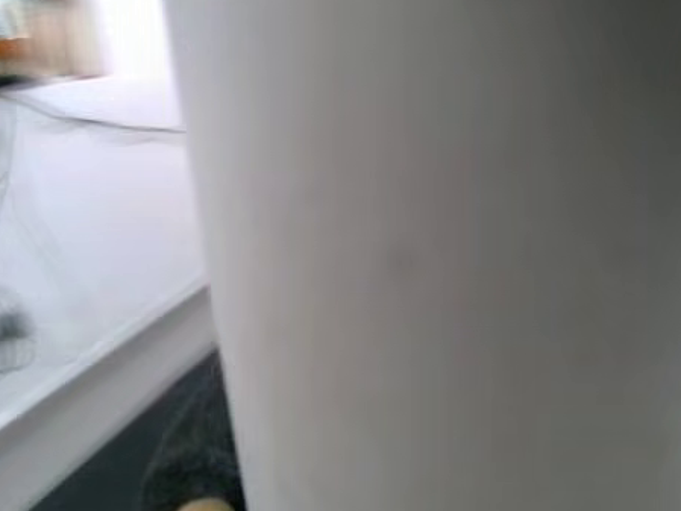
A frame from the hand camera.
Operator: Estimate how far from the lens the leg at (478, 246) is. Report lengths in mm.
Robot: Approx. 46 millimetres.
Operator: Which is further off, the surface at (372, 84) or the surface at (196, 410)?
Robot: The surface at (196, 410).
Operator: I want to know how far the surface at (284, 208) is from the camera. Report lengths in mm.
Robot: Approx. 51 millimetres.
Operator: From the camera's point of view, which is nearer: the surface at (554, 231) or the surface at (207, 466)?
Robot: The surface at (554, 231).
Operator: In this image, is the surface at (463, 5) over 20 millimetres away from the camera?
Robot: Yes.
Operator: The surface at (478, 37) is less than 70 millimetres from camera, true?
Robot: Yes.
